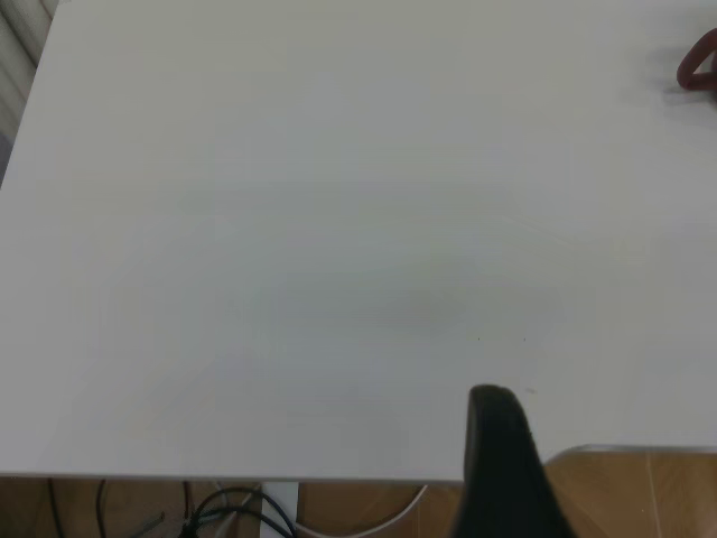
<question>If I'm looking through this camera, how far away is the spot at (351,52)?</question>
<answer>Roughly 598 millimeters from the viewpoint.</answer>
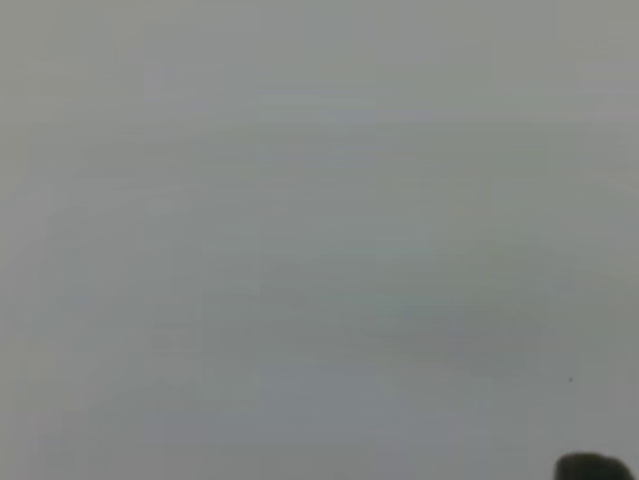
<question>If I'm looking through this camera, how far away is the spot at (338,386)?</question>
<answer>Roughly 478 millimeters from the viewpoint.</answer>
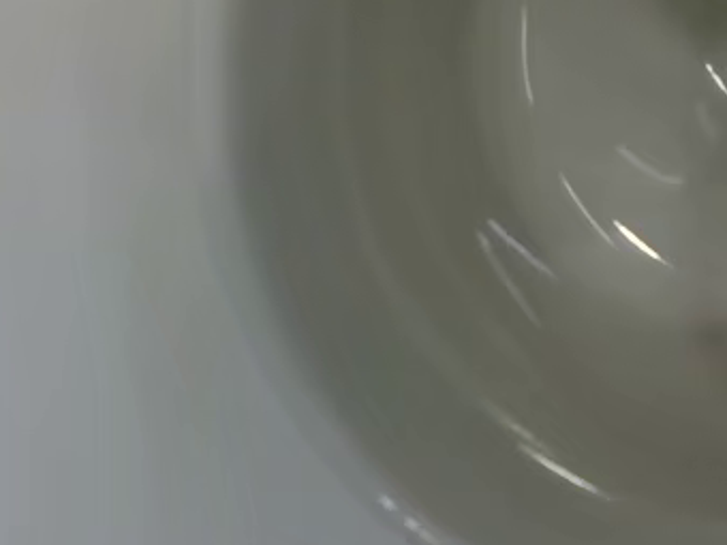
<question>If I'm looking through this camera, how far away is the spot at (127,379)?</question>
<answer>Roughly 226 millimeters from the viewpoint.</answer>
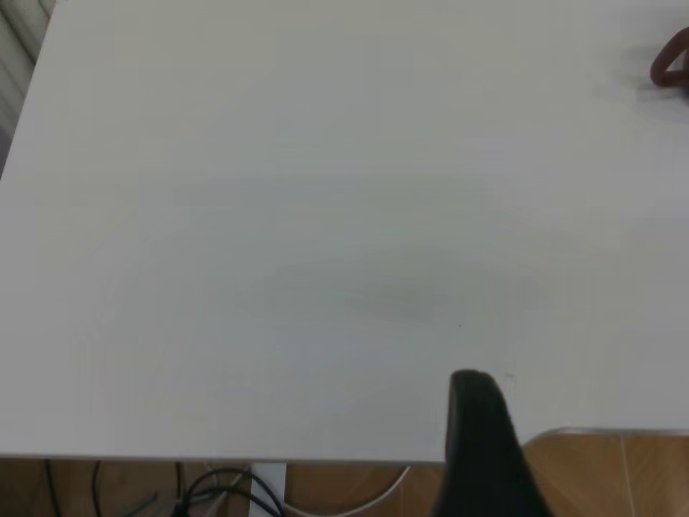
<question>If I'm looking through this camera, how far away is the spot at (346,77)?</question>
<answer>Roughly 584 millimeters from the viewpoint.</answer>
